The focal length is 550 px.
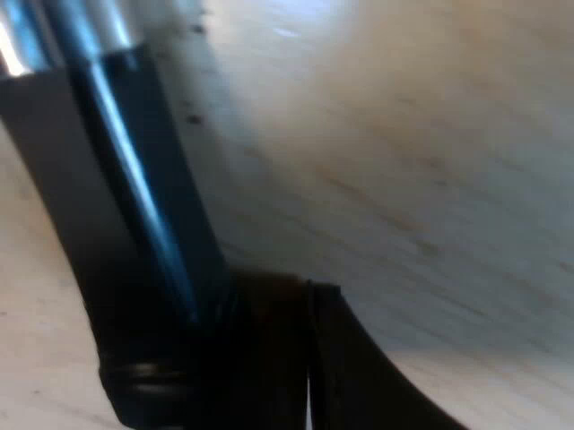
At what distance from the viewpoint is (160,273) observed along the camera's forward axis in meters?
0.09

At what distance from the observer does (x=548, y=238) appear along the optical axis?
0.10 metres

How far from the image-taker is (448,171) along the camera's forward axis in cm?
9.8

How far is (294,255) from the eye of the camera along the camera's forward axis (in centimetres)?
11.2

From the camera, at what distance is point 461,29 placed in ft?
0.28

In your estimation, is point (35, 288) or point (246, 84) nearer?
point (246, 84)

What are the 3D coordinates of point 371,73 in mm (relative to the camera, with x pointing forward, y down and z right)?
(91, -25, 13)

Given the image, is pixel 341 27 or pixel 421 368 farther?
pixel 421 368

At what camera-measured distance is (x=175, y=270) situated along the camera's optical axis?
9.2cm

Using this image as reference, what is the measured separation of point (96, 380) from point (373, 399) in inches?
3.83

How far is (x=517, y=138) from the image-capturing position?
9.3cm

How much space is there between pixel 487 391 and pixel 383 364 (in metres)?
0.06

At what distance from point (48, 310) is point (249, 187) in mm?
63

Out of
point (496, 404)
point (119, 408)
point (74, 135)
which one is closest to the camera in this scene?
point (74, 135)

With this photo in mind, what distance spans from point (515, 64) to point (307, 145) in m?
0.04

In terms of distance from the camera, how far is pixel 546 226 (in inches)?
3.96

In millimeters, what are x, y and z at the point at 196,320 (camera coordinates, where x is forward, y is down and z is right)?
(96, 17, -17)

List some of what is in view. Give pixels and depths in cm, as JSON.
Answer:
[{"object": "table", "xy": [404, 135], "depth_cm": 9.6}, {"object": "handle", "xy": [117, 206], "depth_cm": 8.6}, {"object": "collar", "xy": [81, 27], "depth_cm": 7.6}]
